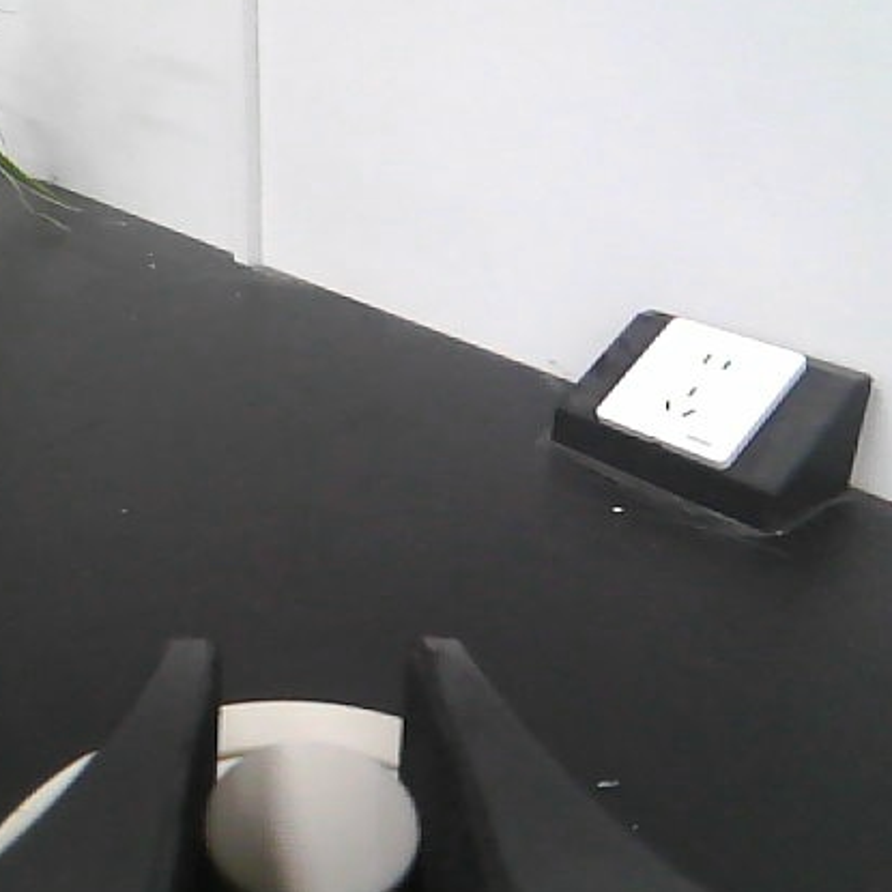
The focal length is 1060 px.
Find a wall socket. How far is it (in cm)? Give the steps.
Pixel: (706, 385)
Edges: (634, 361), (767, 415)
Size in pixels = √((767 - 634)² + (415 - 361)²) = 144 px
Real size ≈ 9.0 cm
Distance = focal length × real size / size in pixels = 1060 × 9.0 / 144 = 66.2 cm
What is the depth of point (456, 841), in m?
0.09
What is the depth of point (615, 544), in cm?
56.6
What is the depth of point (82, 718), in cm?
43.3
